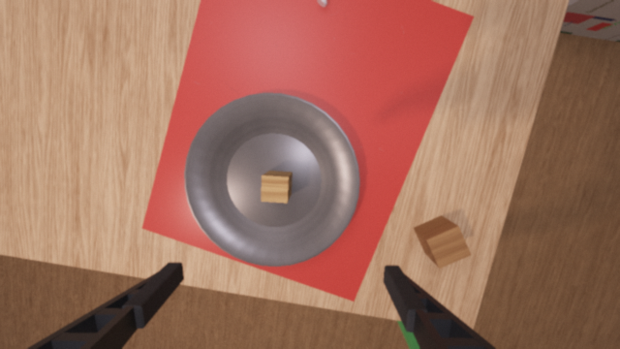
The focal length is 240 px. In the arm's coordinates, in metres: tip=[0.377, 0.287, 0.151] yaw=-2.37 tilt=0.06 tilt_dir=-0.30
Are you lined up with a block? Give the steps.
Block: at (276, 186)
Where the gripper would land: (306, 180)
Error right in the image ≈ -0.034 m
Error up in the image ≈ 0.000 m
Image right, in the arm's axes = (cos(yaw), sin(yaw)) = (cos(-2.37), sin(-2.37)) = (-0.717, -0.697)
Image up, in the arm's axes = (-sin(yaw), cos(yaw)) = (0.697, -0.717)
Move = error right × image right + error up × image up = -0.034 × (-0.717, -0.697) + 0.000 × (0.697, -0.717) = (0.024, 0.024) m
Target = tip + move = (0.377, 0.287) + (0.024, 0.024) = (0.401, 0.311) m
Distance to move = √(0.024² + 0.024²) = 0.034 m
Lined up (within 0.02 m)? 0.034 ≥ 0.02, so no
